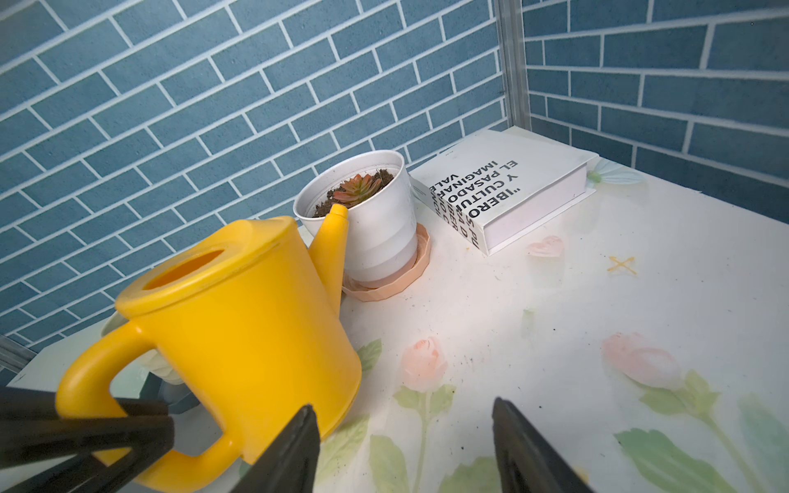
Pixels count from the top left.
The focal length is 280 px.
- How far ahead of the fingertips, along the gripper's axis, is the succulent? Give it in millimeters.
- 253 mm
- Is the white book positioned to the left or right of the gripper in this frame?
- Right
- Is the robot's tool lined up with the white pot @ (382,221), allowing 40 mm of error?
- Yes
- Is the spout at a distance of less than 60 mm from the tips of the gripper fingers?
- No
- In gripper terms, how much left/right and up/down until the tool tip points at the succulent? Give it in millimeters.
- 46 mm left, 11 mm up
- how far ahead of the gripper tips is the white book along its axis
Give it in millimeters.
- 299 mm
- how far forward must the claw go to be level with the white pot @ (382,221)
Give it in millimeters.
- 206 mm
